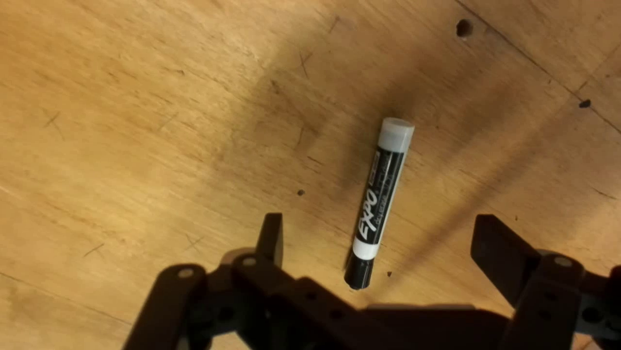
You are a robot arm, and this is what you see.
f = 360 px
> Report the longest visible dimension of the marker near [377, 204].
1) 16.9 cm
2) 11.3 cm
2
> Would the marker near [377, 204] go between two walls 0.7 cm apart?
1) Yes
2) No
2
